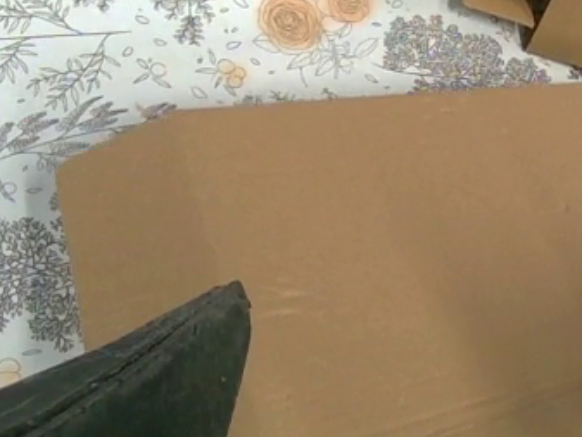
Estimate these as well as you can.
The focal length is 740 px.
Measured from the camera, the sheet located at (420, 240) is 35.1 centimetres away.
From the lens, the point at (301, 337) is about 31.2 centimetres away.
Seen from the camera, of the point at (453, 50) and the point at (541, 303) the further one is the point at (453, 50).
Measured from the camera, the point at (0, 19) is 41.8 centimetres away.
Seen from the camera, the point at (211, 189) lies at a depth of 34.7 centimetres.
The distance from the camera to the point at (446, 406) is 30.4 centimetres.
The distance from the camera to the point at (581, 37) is 48.4 centimetres.
